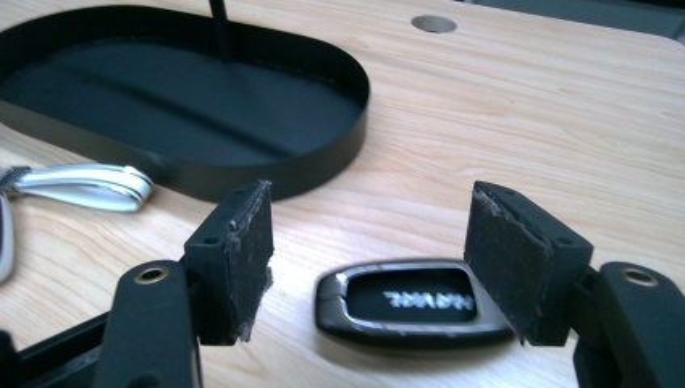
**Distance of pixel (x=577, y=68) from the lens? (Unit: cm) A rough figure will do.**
32

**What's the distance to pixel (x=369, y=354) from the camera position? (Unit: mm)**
143

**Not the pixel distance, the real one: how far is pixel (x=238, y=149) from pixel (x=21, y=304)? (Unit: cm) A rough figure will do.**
13

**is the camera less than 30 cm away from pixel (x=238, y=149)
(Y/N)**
Y

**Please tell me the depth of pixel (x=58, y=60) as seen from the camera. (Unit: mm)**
298

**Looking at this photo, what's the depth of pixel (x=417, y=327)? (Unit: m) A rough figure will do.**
0.13

